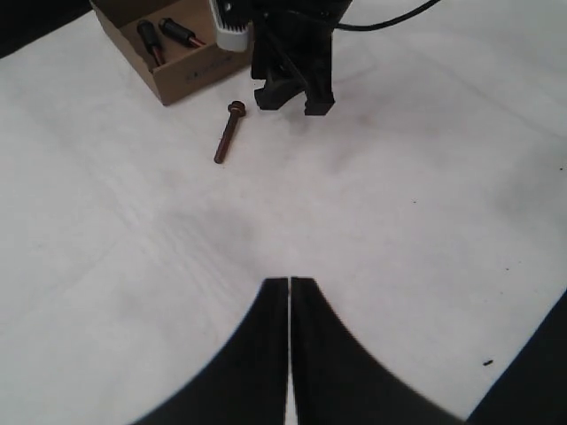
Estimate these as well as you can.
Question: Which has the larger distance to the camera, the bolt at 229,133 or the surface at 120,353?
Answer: the bolt at 229,133

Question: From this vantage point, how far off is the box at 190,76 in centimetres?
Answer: 45.3cm

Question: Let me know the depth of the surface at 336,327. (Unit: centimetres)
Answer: 8.9cm

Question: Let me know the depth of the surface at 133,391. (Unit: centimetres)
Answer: 33.7cm

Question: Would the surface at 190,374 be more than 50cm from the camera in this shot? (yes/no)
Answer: no

